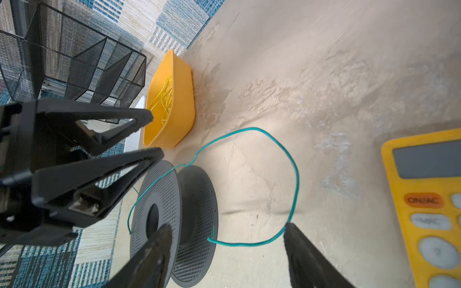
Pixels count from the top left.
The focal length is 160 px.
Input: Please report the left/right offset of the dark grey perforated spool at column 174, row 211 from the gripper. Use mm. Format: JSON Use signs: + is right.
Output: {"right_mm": -73}
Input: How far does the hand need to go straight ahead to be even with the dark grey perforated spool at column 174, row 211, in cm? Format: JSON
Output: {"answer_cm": 10.1}
